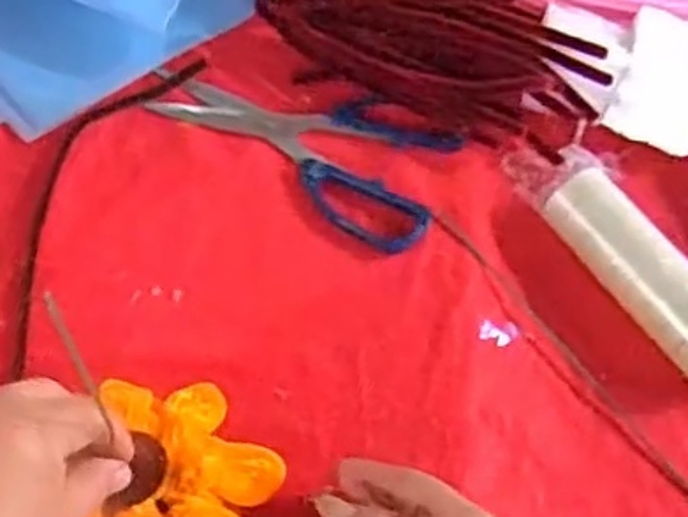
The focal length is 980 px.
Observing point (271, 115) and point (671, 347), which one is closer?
point (671, 347)

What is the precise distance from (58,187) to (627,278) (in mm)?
296

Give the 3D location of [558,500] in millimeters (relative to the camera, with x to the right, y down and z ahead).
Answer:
(98, 112, 466)

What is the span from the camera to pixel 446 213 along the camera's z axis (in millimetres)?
529

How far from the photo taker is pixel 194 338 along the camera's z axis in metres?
0.485

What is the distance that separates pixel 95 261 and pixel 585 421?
25.4 cm

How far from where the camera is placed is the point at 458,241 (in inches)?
20.45

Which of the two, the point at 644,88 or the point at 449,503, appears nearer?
the point at 449,503

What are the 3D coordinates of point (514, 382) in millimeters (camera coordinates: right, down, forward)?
(82, 61, 492)

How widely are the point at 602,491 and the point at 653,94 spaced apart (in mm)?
220

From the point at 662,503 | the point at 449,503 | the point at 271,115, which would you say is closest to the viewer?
the point at 449,503

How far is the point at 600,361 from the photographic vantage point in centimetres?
50.4

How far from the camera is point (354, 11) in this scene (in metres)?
0.573

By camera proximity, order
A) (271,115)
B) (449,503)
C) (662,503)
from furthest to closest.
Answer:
(271,115), (662,503), (449,503)

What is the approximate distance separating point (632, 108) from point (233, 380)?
26.5 centimetres

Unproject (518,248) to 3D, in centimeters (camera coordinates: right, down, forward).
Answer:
(9.0, -0.5, 53.1)

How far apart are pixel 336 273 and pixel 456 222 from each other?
0.069 metres

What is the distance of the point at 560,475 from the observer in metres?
0.472

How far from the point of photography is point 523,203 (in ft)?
1.763

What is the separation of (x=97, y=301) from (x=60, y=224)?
0.172ft

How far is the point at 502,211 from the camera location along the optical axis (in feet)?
1.759

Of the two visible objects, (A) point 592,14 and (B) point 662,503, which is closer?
(B) point 662,503

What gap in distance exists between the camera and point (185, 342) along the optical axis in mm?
484
